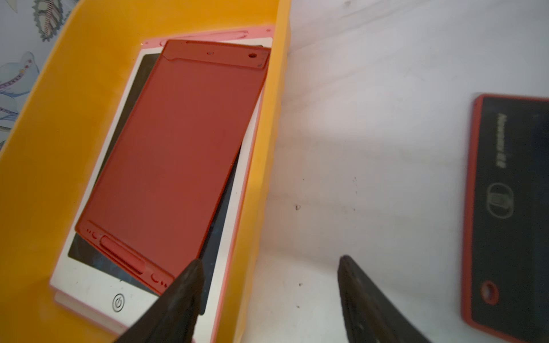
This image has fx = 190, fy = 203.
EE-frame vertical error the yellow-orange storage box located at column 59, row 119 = 4 cm up
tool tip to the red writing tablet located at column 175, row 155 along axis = 10 cm
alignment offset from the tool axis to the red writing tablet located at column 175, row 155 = 9 cm left, 2 cm up
